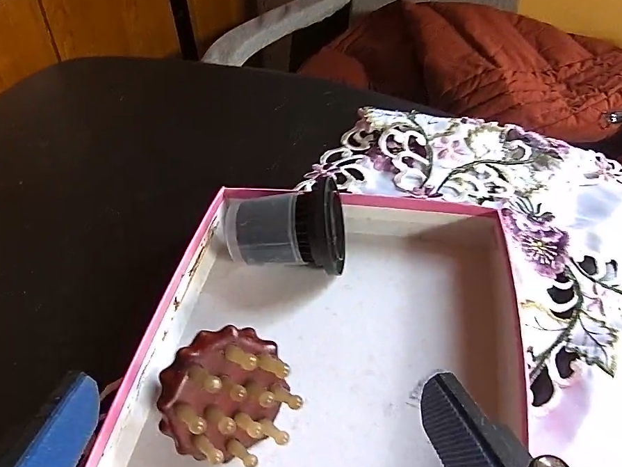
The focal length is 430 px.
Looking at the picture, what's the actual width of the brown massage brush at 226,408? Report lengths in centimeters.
6.3 centimeters
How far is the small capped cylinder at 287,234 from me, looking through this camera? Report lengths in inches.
9.5 inches
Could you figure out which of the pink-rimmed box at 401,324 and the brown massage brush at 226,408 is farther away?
The pink-rimmed box
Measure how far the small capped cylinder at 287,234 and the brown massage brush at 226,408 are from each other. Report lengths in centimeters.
10.7 centimeters
